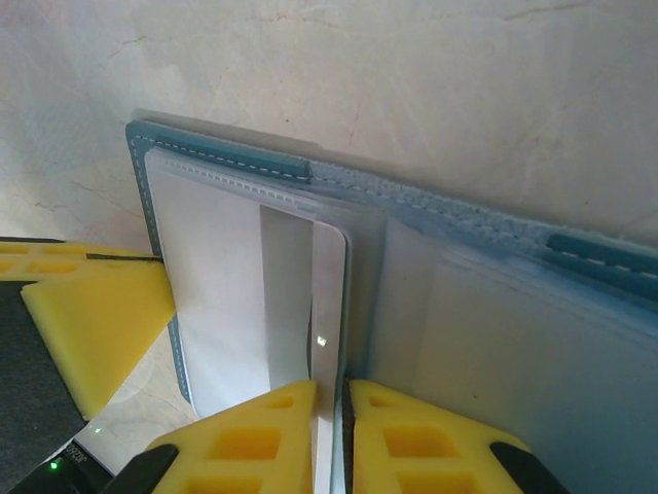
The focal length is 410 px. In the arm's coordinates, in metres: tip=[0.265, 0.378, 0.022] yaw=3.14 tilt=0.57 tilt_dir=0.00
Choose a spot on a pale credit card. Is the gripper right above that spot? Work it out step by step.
Pale credit card: at (327, 298)
Where the gripper would land: (330, 400)
Error right in the image ~ -0.001 m
Error up in the image ~ 0.028 m
Image right, in the arm's axes = (cos(yaw), sin(yaw)) = (cos(3.14), sin(3.14)) = (-1.000, 0.002)
Image up, in the arm's axes = (-sin(yaw), cos(yaw)) = (-0.002, -1.000)
Move = error right * image right + error up * image up = -0.001 * (-1.000, 0.002) + 0.028 * (-0.002, -1.000) = (0.001, -0.028) m
New position = tip + move = (0.265, 0.378) + (0.001, -0.028) = (0.266, 0.350) m
Length of the move = sqrt(0.001**2 + (-0.028)**2) = 0.028 m
Lined up (within 0.02 m)? 0.028 >= 0.02, so no
